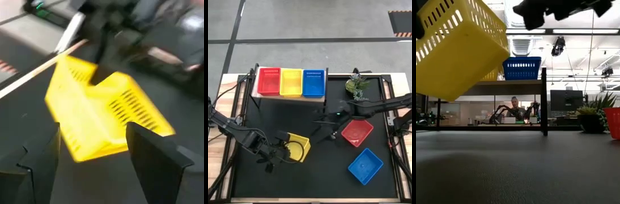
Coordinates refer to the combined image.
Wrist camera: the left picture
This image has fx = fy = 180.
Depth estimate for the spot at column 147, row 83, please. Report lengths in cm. 52.1 cm
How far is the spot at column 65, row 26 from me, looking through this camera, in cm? 63.1 cm
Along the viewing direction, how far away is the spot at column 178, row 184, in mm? 66 mm
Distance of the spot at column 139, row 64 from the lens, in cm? 57.1 cm
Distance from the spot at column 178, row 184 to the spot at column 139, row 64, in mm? 530 mm
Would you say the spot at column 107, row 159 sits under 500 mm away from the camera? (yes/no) yes
